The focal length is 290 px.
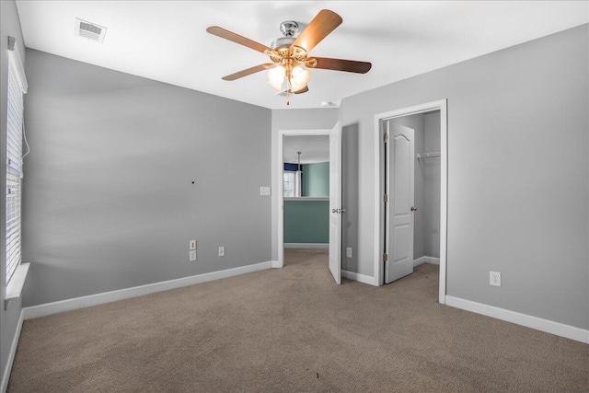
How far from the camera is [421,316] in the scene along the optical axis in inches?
106

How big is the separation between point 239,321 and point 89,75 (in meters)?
2.76

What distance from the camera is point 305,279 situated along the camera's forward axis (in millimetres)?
3857

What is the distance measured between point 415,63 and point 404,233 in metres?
2.14

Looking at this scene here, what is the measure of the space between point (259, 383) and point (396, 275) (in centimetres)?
257

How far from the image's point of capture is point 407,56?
2730mm

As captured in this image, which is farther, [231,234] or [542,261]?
[231,234]

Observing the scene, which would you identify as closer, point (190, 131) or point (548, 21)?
point (548, 21)

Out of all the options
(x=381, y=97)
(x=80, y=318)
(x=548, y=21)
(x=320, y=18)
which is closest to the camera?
(x=320, y=18)

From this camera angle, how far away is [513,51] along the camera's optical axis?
2533mm

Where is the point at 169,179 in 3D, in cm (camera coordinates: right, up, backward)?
(-146, 19, -342)

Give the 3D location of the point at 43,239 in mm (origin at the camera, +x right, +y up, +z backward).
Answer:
(-2270, -391, -2646)

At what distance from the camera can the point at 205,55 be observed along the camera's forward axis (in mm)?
2723

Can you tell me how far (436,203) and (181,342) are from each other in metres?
4.11

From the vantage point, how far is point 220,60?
2.80m

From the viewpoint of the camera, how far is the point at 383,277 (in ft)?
11.9

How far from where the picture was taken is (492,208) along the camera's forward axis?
267 centimetres

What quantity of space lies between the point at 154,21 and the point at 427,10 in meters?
1.99

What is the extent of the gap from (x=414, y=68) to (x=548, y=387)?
2749 millimetres

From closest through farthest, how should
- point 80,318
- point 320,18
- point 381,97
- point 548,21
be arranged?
1. point 320,18
2. point 548,21
3. point 80,318
4. point 381,97

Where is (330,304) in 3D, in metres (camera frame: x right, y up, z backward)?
(0.37, -1.09, -2.97)

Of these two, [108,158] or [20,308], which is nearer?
[20,308]

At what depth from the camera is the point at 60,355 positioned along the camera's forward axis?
2008 millimetres
